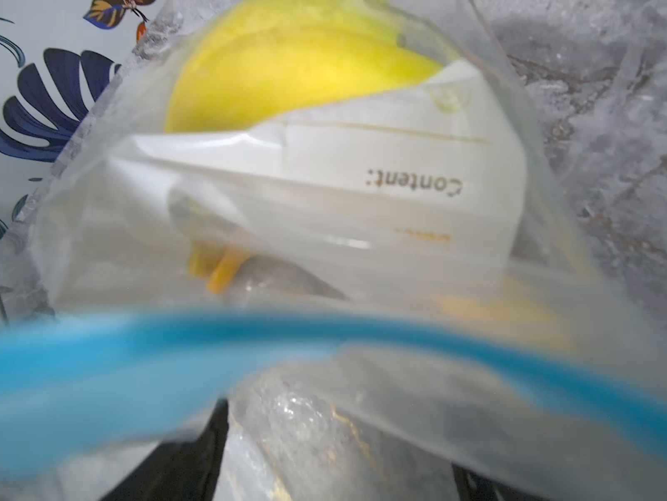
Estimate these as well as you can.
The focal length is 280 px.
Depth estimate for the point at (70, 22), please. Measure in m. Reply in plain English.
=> It's roughly 0.423 m from the lens.
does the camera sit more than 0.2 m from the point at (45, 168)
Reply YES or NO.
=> YES.
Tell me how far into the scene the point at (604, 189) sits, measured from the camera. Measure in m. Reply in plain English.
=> It's 0.126 m away.
